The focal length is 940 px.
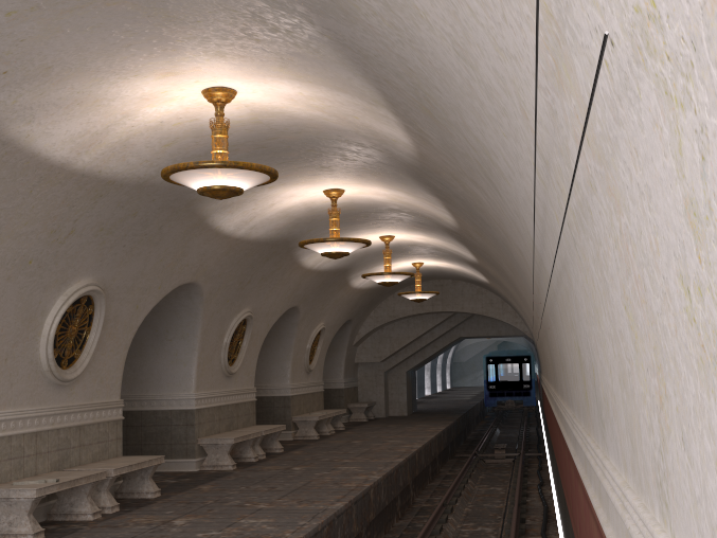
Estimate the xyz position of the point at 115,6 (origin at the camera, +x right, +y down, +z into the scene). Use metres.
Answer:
(-1.61, -1.75, 6.35)

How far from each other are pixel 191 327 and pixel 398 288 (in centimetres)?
1255

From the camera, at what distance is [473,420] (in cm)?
3652

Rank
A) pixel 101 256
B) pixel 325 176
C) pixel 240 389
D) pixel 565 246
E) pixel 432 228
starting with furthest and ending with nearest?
pixel 240 389, pixel 432 228, pixel 325 176, pixel 101 256, pixel 565 246

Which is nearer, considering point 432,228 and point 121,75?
point 121,75

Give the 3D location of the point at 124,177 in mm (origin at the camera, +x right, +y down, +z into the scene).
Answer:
(-2393, -937, 9728)

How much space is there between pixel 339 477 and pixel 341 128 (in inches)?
240

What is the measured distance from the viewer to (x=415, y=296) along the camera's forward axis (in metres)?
22.1

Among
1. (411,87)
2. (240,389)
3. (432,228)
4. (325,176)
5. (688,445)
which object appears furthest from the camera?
(240,389)

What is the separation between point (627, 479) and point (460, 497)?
53.2 ft

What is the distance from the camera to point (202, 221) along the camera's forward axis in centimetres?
1227

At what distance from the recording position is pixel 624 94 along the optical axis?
1.30 metres

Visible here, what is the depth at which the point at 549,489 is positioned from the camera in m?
18.8

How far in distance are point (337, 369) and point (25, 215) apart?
18.4 meters

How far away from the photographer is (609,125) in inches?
59.4

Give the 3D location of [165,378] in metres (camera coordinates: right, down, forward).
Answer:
(-3.08, 1.76, 15.14)

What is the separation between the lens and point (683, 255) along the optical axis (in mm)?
1160

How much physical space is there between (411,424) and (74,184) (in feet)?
56.2

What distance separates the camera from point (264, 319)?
706 inches

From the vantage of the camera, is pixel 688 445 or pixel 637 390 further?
pixel 637 390

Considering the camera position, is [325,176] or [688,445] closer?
[688,445]

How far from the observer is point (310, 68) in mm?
7160

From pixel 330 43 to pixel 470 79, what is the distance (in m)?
2.47
